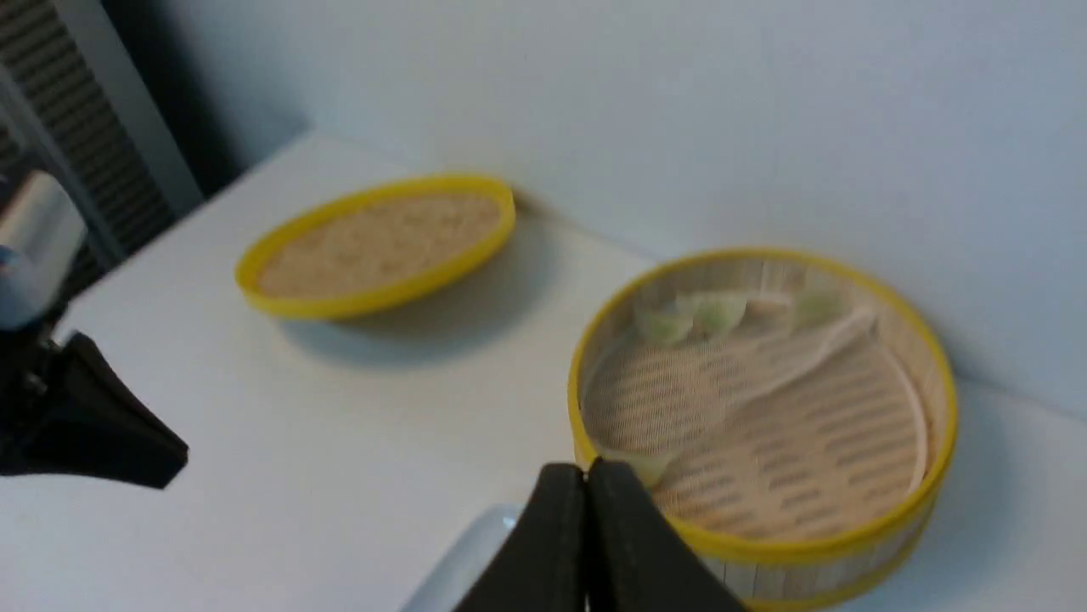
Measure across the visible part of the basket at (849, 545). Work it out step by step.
Physical span ≈ 25.8 cm
Edge pixels: (634, 281), (920, 536)
Span in pixels = √((920 - 634)² + (536 - 281)²) = 383 px
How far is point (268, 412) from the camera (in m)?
0.626
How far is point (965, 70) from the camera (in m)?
0.453
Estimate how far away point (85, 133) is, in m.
0.873
